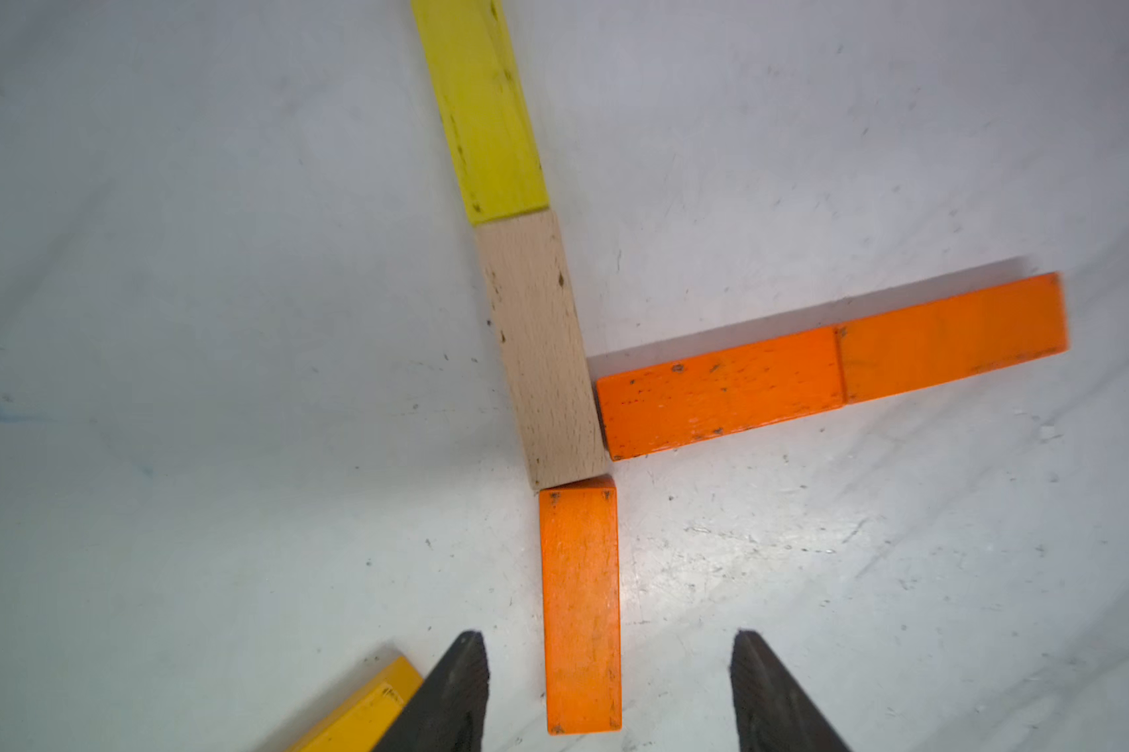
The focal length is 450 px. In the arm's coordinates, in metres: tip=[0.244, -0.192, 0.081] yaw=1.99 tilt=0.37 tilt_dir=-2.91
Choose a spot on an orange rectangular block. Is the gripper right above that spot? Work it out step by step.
Orange rectangular block: pixel (574, 508)
Going straight down, the gripper lands at: (586, 528)
Offset right in the image ≈ -0.003 m
Offset up in the image ≈ 0.007 m
Image right, in the arm's axes = (cos(yaw), sin(yaw)) = (cos(1.99), sin(1.99)) = (-0.407, 0.913)
Image up, in the arm's axes = (-sin(yaw), cos(yaw)) = (-0.913, -0.407)
Move = offset right × image right + offset up × image up = -0.003 × (-0.407, 0.913) + 0.007 × (-0.913, -0.407) = (-0.005, -0.006) m
Goal = tip + move = (0.244, -0.192) + (-0.005, -0.006) = (0.239, -0.198) m
Distance to move = √((-0.005)² + (-0.006)²) = 0.008 m
Lined up (within 0.02 m)? 0.008 < 0.02, so yes
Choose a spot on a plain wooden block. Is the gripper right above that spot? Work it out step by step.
Plain wooden block: pixel (521, 246)
Going straight down, the gripper lands at: (586, 528)
Offset right in the image ≈ -0.020 m
Offset up in the image ≈ 0.091 m
Image right, in the arm's axes = (cos(yaw), sin(yaw)) = (cos(1.99), sin(1.99)) = (-0.407, 0.913)
Image up, in the arm's axes = (-sin(yaw), cos(yaw)) = (-0.913, -0.407)
Move = offset right × image right + offset up × image up = -0.020 × (-0.407, 0.913) + 0.091 × (-0.913, -0.407) = (-0.075, -0.055) m
Goal = tip + move = (0.244, -0.192) + (-0.075, -0.055) = (0.169, -0.247) m
Distance to move = √((-0.075)² + (-0.055)²) = 0.093 m
Lined up (within 0.02 m)? 0.093 ≥ 0.02, so no
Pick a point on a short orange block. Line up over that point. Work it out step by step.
Short orange block: pixel (698, 398)
Going straight down, the gripper lands at: (586, 528)
Offset right in the image ≈ 0.040 m
Offset up in the image ≈ 0.043 m
Image right, in the arm's axes = (cos(yaw), sin(yaw)) = (cos(1.99), sin(1.99)) = (-0.407, 0.913)
Image up, in the arm's axes = (-sin(yaw), cos(yaw)) = (-0.913, -0.407)
Move = offset right × image right + offset up × image up = 0.040 × (-0.407, 0.913) + 0.043 × (-0.913, -0.407) = (-0.056, 0.019) m
Goal = tip + move = (0.244, -0.192) + (-0.056, 0.019) = (0.188, -0.173) m
Distance to move = √((-0.056)² + 0.019²) = 0.059 m
Already lined up (within 0.02 m)? 0.059 ≥ 0.02, so no
